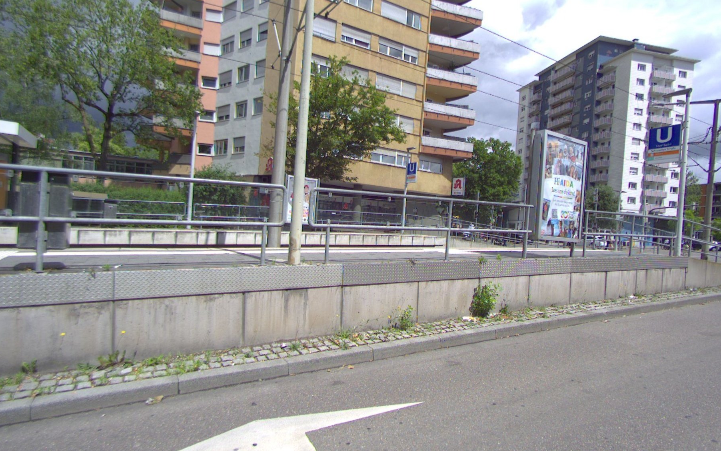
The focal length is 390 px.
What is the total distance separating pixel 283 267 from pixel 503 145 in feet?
141

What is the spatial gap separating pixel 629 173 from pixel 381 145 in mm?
67948

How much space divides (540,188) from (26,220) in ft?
23.2

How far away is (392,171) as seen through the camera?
32.0m

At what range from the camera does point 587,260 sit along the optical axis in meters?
7.65

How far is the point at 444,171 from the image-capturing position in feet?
113

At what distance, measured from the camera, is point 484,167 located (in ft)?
135

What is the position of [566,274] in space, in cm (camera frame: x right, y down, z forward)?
(383, 88, 729)

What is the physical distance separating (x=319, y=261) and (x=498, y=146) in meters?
43.2

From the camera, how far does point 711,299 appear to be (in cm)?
885

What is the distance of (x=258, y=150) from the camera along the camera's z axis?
29.7 m

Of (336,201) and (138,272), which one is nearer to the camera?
(138,272)

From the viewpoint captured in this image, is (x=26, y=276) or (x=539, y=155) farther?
(x=539, y=155)

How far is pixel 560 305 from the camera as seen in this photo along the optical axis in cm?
684

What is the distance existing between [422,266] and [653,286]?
692 centimetres

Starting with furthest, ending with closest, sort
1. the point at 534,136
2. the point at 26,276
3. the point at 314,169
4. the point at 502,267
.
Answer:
the point at 314,169
the point at 534,136
the point at 502,267
the point at 26,276

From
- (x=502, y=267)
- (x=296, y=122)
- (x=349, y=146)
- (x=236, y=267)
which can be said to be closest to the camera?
(x=236, y=267)

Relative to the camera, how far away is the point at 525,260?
6.68 metres

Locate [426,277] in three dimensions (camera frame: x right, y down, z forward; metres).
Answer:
(0.94, 0.71, 5.57)

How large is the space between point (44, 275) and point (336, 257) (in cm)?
318

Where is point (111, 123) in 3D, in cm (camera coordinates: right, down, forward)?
(-1643, -643, 2613)

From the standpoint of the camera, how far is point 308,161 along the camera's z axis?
28648 millimetres

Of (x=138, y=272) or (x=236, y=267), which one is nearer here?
(x=138, y=272)
